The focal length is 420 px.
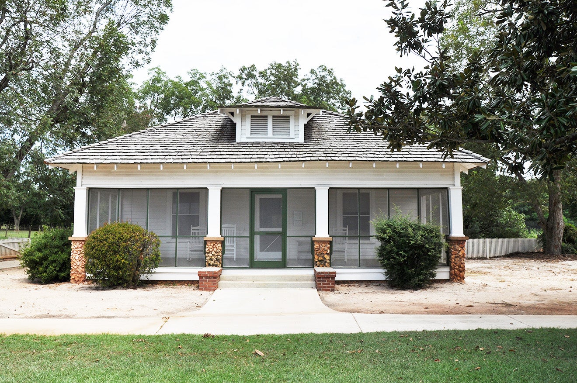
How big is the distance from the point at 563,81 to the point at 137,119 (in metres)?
30.6

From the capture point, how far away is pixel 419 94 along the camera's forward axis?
6914 millimetres

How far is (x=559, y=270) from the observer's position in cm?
1641

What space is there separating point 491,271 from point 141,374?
1460 centimetres

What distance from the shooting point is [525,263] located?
1858cm

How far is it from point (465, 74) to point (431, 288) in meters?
6.72

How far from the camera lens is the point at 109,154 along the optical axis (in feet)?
41.2

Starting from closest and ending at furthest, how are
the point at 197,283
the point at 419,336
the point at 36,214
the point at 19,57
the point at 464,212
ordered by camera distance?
the point at 419,336, the point at 197,283, the point at 19,57, the point at 464,212, the point at 36,214

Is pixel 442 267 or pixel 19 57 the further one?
pixel 19 57

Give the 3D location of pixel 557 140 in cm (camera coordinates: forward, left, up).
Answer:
(520, -335, 64)

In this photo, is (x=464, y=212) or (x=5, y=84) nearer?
(x=5, y=84)

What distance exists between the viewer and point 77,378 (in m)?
4.66

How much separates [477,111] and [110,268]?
947 cm

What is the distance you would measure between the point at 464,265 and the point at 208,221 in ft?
25.6

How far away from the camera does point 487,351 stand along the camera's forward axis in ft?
18.4

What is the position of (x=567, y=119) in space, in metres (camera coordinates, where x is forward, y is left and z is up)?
(4.60, -3.08, 0.80)

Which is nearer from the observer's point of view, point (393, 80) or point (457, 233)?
point (393, 80)

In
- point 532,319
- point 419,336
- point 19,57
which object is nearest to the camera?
point 419,336

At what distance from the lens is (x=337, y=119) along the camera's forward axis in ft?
52.0

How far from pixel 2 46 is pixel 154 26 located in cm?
777

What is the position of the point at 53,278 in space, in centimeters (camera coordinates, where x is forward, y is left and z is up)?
(1265, 713, -265)

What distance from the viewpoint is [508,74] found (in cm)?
588

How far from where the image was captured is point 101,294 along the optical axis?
34.5ft
